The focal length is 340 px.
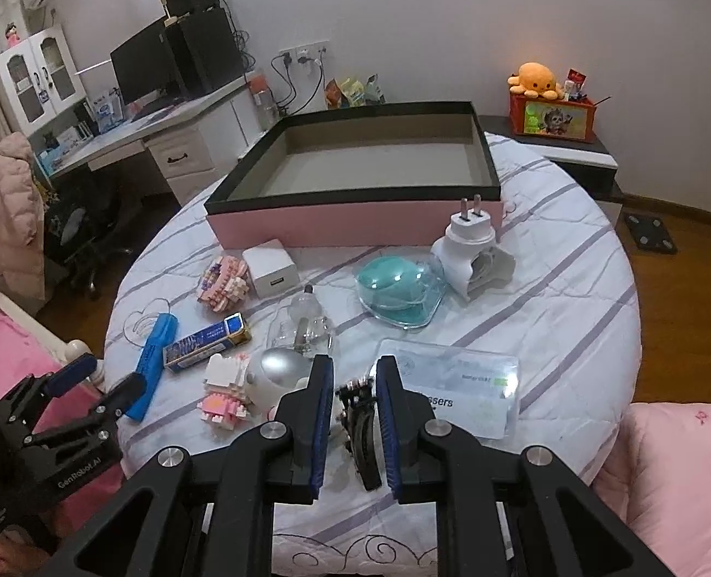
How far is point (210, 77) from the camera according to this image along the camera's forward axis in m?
1.084

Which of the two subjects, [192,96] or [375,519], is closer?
[375,519]

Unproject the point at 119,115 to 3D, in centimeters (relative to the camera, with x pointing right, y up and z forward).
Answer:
(-153.8, 112.0, 156.8)

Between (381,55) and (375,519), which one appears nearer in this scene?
(375,519)

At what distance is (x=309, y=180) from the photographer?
1.334 ft

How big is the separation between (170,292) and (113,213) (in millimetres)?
1833

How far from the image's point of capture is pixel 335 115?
0.442m

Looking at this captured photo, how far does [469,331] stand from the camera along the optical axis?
0.743 ft

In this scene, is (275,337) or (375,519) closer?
(375,519)

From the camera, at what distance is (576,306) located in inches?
8.60

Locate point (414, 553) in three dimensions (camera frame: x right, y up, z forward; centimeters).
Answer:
(3.3, -14.5, 13.9)

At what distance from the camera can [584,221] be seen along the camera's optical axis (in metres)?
0.276

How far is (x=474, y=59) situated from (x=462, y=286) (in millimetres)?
1303

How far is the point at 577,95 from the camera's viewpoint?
3.054 ft

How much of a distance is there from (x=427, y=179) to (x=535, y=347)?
0.758ft

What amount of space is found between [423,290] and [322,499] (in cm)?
15.6

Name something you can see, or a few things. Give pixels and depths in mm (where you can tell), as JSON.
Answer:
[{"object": "small black model", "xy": [359, 417]}, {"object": "pink box", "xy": [338, 229], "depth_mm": 301}]

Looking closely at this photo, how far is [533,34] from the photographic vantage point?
892 millimetres
